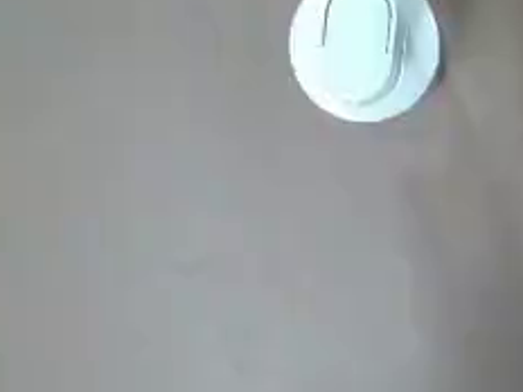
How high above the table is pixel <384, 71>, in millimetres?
248mm.
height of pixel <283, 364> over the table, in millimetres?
0mm.
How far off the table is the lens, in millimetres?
586mm.
